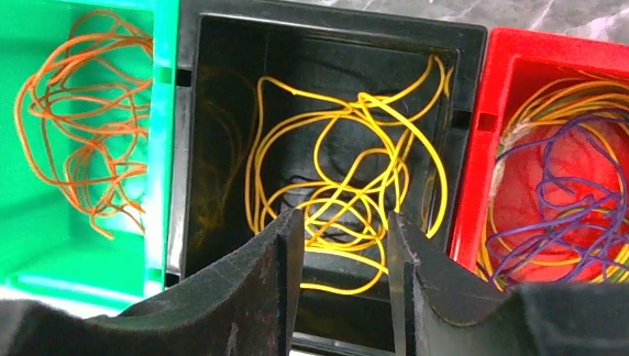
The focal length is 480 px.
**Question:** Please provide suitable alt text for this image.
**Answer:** A dark two-fingered gripper is positioned over three adjacent colored bins containing tangled cords.

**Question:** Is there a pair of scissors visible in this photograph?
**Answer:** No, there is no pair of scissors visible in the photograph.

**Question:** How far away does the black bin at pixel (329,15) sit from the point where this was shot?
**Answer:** 17.8 centimetres

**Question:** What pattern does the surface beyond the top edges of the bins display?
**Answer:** A gray, marble-like veined pattern

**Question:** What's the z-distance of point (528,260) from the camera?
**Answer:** 24.1 centimetres

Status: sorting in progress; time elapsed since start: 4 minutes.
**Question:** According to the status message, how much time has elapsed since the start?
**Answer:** 4 minutes

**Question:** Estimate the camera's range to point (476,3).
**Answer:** 23.5 centimetres

